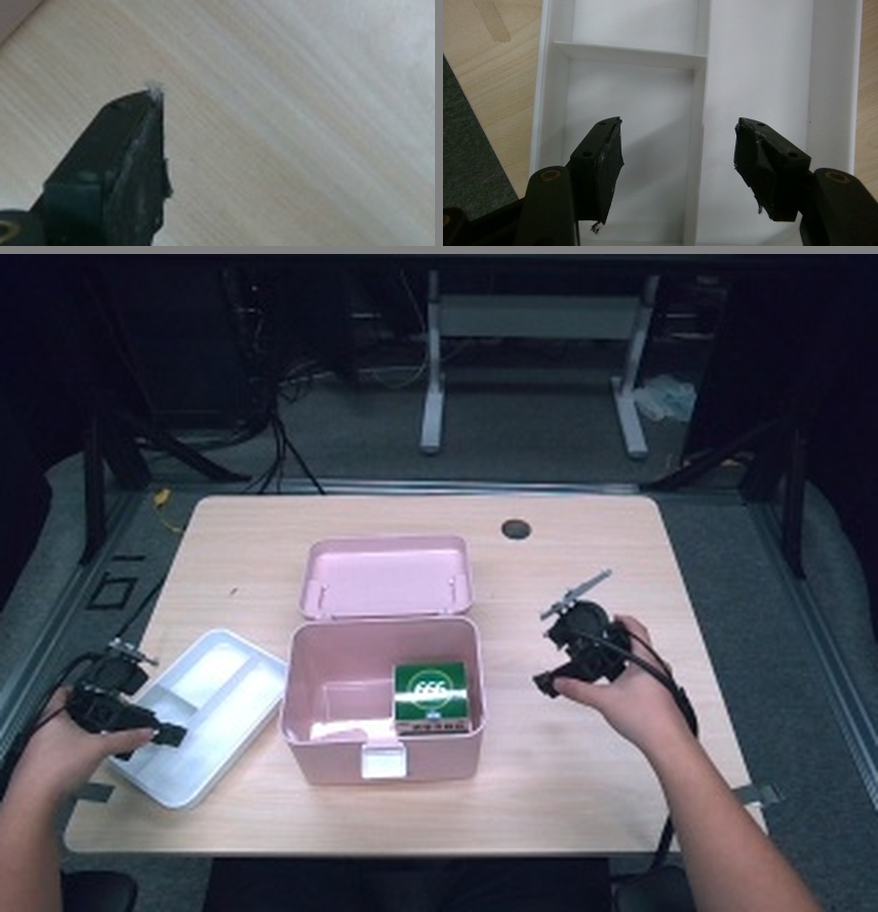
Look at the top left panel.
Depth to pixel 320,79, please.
about 19.2 cm
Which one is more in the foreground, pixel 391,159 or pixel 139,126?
pixel 139,126
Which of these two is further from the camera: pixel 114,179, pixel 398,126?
pixel 398,126
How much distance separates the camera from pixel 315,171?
about 18.8 cm
